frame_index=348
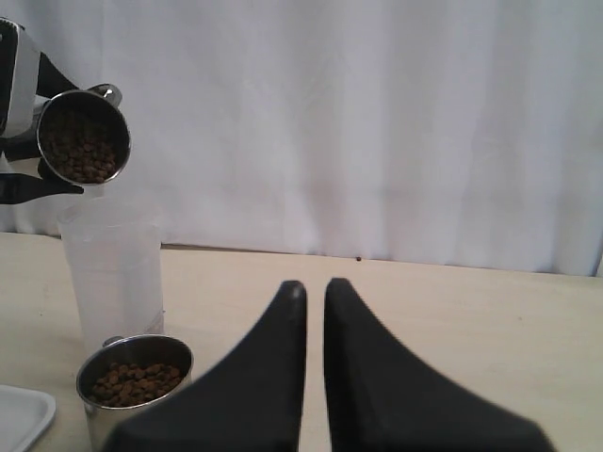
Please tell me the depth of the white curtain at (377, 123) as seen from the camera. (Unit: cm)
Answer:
about 64.9 cm
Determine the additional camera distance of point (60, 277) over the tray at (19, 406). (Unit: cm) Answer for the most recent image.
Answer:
about 24.1 cm
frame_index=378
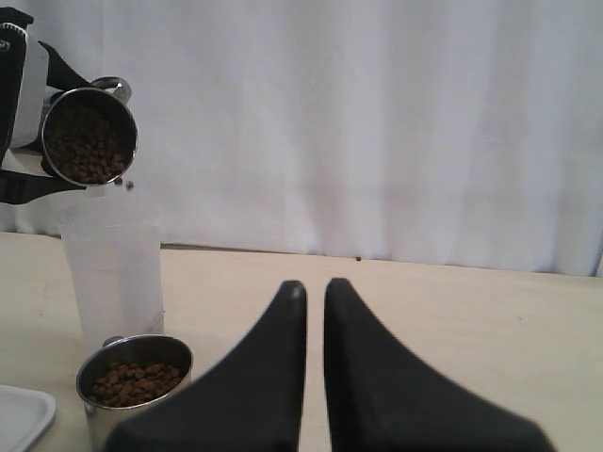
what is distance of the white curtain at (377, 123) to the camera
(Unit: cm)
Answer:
about 64.9 cm
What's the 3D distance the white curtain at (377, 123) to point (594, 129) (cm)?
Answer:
about 27.9 cm
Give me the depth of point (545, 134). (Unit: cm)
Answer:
about 62.1 cm
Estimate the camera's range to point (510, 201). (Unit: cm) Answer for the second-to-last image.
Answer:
about 66.2 cm
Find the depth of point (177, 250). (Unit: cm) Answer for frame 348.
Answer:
about 75.5 cm
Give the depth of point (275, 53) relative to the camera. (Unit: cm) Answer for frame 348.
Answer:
about 63.3 cm
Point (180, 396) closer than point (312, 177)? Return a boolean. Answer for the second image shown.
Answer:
true
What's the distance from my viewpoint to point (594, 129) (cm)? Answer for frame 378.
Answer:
about 61.1 cm
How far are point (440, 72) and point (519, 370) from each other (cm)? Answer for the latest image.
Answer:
about 37.1 cm
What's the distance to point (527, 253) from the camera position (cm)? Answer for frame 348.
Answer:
about 68.8 cm
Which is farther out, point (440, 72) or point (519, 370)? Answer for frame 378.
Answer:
point (440, 72)
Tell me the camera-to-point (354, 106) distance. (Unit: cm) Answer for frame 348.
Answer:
about 64.5 cm
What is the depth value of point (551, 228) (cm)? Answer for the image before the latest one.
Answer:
about 66.8 cm
